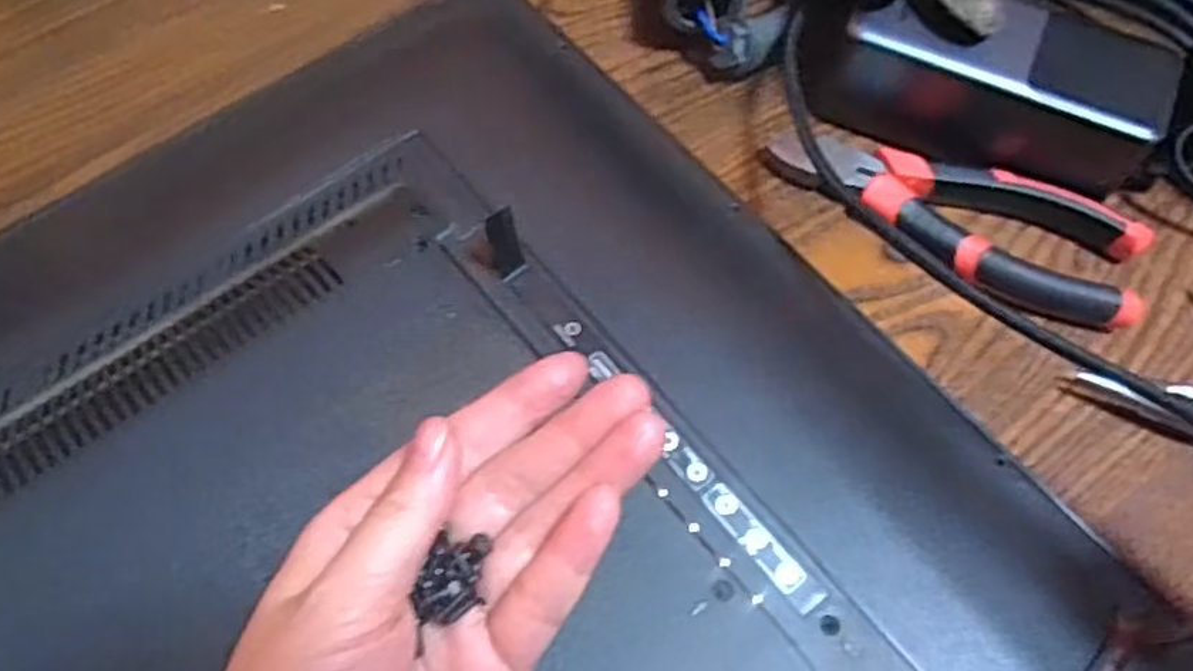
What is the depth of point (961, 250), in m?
0.368
